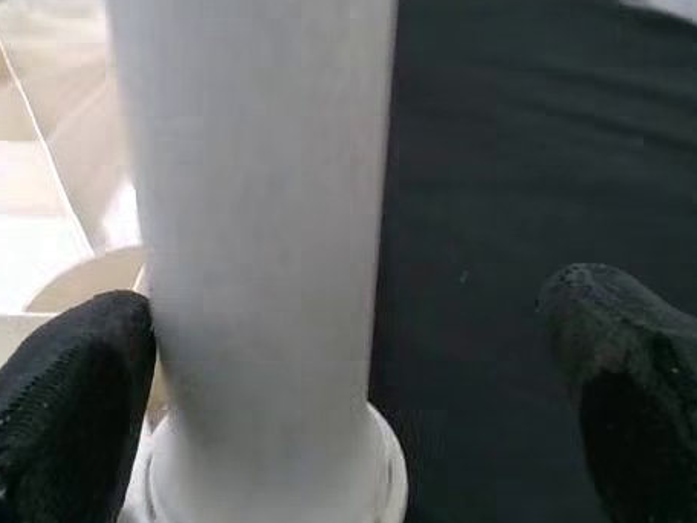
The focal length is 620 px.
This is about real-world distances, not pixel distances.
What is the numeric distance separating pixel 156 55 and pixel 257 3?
14 millimetres

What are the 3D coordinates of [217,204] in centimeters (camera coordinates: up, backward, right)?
(0.7, -7.5, -1.6)

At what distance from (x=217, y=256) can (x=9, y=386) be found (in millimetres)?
28

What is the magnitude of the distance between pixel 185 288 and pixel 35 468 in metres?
0.03

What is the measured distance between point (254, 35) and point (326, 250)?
0.094 feet

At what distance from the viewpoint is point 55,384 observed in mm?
68

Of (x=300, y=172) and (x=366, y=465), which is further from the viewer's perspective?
(x=366, y=465)

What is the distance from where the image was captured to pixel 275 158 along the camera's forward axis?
0.238 feet

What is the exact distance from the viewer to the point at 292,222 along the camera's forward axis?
7.7cm

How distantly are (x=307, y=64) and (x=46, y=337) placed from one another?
4.6cm

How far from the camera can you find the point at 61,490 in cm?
6.5

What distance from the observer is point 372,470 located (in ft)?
0.36

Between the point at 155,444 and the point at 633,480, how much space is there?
0.242 feet

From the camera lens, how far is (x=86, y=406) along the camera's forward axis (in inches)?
2.79

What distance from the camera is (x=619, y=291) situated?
8.8 cm

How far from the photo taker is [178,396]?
0.09 meters

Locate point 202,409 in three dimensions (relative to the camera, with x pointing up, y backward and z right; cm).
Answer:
(-2.2, -9.3, -2.2)

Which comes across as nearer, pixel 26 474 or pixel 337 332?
pixel 26 474

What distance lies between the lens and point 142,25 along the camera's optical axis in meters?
0.07

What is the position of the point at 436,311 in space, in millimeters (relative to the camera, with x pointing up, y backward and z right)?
(-16, -212, 30)
